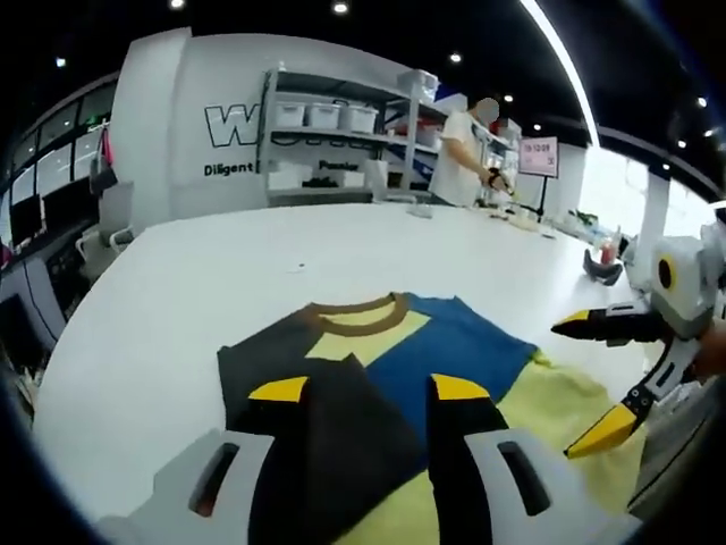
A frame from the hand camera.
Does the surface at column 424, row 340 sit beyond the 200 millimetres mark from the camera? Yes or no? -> Yes
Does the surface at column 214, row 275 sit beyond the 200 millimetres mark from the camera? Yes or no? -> Yes
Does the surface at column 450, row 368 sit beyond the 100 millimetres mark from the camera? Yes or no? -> Yes
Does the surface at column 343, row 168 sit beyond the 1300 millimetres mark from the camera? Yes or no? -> Yes
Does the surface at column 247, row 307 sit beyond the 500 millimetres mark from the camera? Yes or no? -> No
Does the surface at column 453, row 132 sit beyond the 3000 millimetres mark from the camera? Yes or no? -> No
